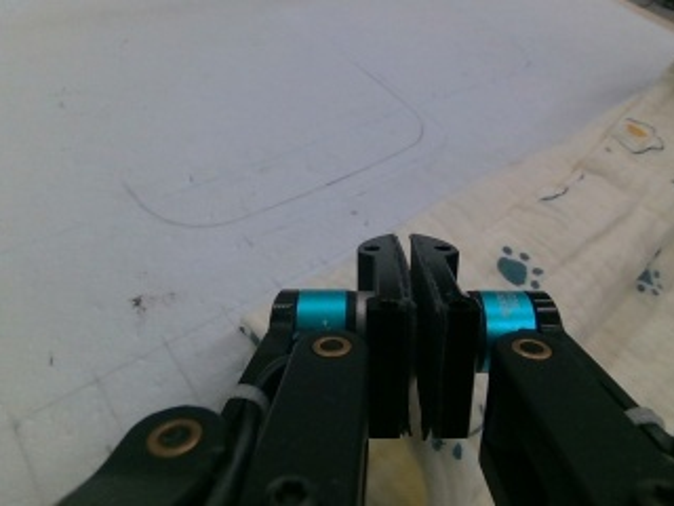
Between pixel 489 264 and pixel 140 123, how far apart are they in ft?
0.52

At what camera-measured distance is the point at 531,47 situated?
1.053 ft

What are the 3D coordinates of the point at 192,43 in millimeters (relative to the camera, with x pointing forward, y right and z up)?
(251, -78, 114)

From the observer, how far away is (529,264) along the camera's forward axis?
0.499 feet

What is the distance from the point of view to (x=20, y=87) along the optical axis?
20.6cm

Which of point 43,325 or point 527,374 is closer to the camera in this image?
point 527,374

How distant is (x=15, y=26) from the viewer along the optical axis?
236 mm

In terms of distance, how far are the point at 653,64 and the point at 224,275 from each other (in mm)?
367

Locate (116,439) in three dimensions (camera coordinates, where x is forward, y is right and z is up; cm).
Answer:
(12.0, -5.7, -4.8)

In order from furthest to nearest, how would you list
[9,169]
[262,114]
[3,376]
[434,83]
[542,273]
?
[434,83] → [262,114] → [9,169] → [542,273] → [3,376]

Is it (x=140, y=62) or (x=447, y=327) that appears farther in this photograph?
(x=140, y=62)

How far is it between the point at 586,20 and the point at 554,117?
0.609 feet

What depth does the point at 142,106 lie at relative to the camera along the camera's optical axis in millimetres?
210

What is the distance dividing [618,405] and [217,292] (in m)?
0.12

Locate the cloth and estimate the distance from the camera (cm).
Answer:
(626, 230), 17.3 cm

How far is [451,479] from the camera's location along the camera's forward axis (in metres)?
0.10

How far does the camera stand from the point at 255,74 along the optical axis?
240 mm

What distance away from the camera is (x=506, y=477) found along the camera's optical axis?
6.9 cm
